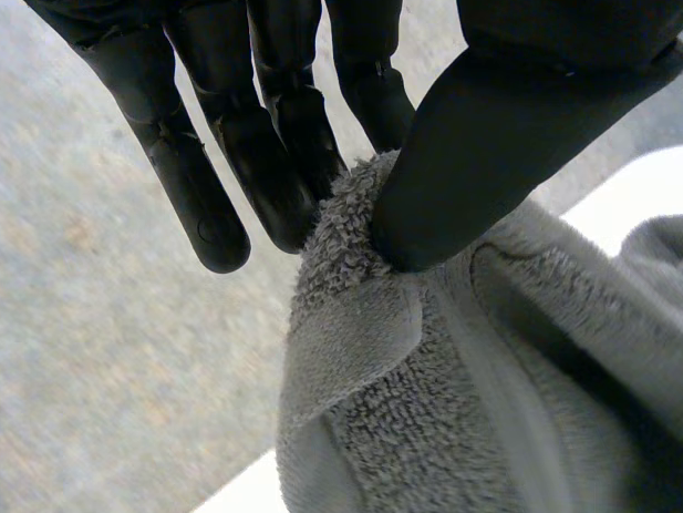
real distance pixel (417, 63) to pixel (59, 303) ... 626 mm
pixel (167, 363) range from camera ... 605 mm
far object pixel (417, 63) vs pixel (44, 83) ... Pixel (417, 63)
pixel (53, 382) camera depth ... 565 mm
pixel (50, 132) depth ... 550 mm
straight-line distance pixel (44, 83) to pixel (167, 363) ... 393 mm
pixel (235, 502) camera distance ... 582 mm
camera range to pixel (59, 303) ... 562 mm
